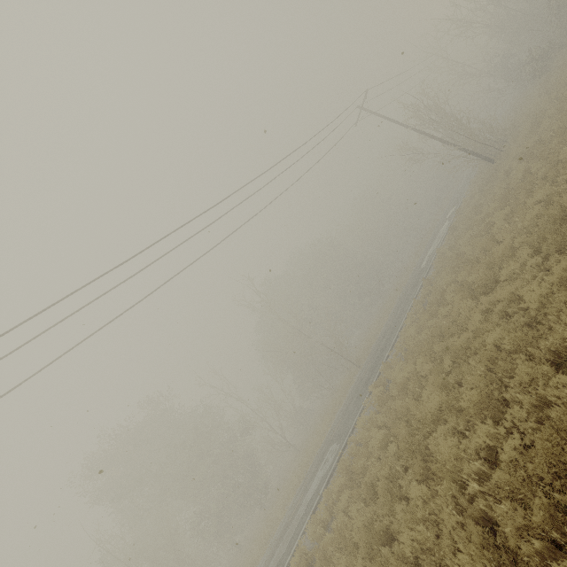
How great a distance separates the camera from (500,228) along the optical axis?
11891 mm

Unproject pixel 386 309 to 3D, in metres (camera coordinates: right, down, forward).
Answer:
(11.54, 2.92, 31.69)

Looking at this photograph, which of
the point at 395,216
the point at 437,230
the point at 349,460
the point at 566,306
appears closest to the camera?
the point at 566,306

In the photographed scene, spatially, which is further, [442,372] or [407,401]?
[407,401]

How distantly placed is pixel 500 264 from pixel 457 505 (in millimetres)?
7471

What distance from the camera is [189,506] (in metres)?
29.9

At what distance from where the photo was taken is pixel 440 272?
16891 millimetres

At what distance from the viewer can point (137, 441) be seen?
90.3ft

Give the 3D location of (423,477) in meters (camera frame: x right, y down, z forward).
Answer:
(3.19, 4.42, 6.44)

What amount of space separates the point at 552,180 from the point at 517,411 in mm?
9433

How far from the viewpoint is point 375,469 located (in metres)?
8.70

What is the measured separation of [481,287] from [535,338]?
4498 millimetres

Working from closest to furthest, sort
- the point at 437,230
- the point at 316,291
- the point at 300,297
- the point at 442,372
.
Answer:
the point at 442,372
the point at 437,230
the point at 316,291
the point at 300,297

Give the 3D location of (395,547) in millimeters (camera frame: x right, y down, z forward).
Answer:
(2380, 5615, 6020)

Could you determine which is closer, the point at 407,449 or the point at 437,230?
the point at 407,449

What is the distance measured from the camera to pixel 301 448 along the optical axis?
30.1 meters

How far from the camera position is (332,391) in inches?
1353

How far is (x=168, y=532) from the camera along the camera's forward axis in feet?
70.1
